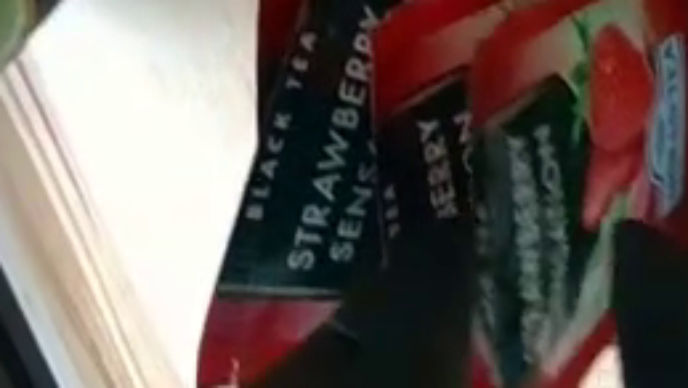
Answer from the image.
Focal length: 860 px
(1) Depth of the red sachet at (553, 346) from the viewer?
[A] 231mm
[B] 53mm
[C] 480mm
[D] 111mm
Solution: [D]
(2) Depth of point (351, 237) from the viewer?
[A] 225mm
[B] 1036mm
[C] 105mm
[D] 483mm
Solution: [C]
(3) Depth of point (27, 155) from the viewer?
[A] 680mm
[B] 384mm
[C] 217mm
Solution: [C]
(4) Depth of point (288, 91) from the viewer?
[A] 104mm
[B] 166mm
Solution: [A]
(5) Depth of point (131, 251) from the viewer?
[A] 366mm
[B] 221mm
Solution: [B]
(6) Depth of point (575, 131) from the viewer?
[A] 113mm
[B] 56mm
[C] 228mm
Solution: [A]
